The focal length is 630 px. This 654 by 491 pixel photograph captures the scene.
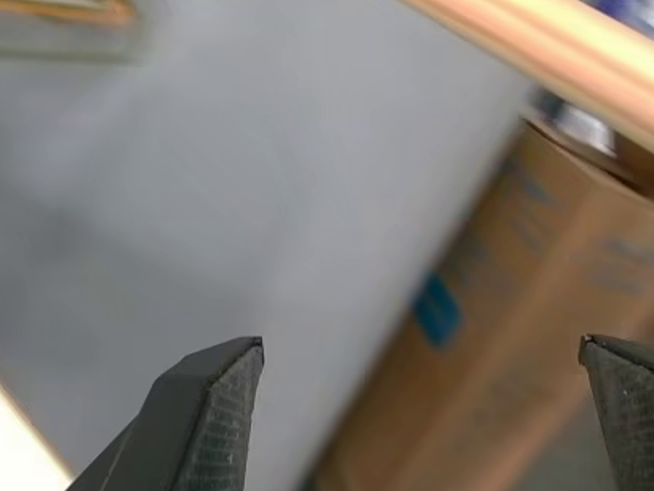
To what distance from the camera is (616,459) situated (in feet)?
0.303

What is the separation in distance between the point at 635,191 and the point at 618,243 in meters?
0.086

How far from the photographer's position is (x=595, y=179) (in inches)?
35.62

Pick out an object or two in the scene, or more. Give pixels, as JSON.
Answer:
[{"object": "wooden pole", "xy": [605, 56]}]

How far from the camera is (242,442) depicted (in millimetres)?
90

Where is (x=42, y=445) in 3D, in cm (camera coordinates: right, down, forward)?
(-12.9, 9.1, 28.4)

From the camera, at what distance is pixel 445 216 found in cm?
82.8

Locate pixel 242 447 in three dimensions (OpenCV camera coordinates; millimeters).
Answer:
(-12, 29, 90)

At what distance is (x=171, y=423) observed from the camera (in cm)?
7.2

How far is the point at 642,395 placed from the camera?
8.3 cm

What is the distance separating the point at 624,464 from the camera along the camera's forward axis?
8.8 centimetres

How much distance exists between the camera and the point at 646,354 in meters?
0.088
